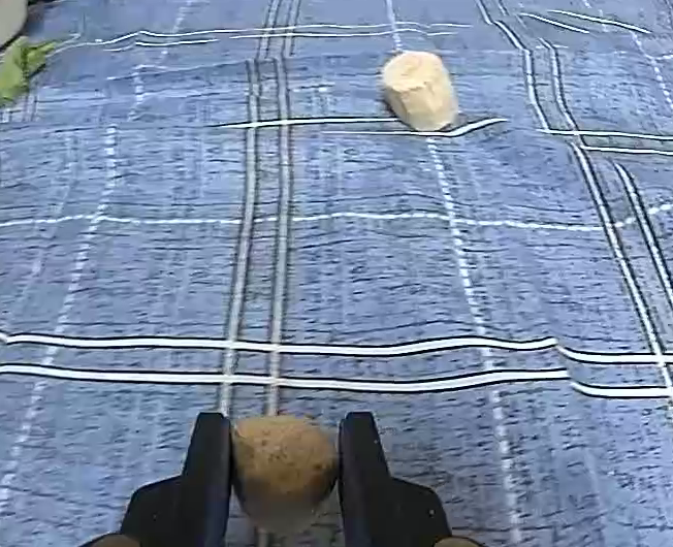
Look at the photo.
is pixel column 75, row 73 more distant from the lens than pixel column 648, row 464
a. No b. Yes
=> b. Yes
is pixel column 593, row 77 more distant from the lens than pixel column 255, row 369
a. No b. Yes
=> b. Yes
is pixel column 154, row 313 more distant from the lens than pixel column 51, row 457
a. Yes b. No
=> a. Yes
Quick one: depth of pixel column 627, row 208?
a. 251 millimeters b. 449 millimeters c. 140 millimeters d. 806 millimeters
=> a. 251 millimeters
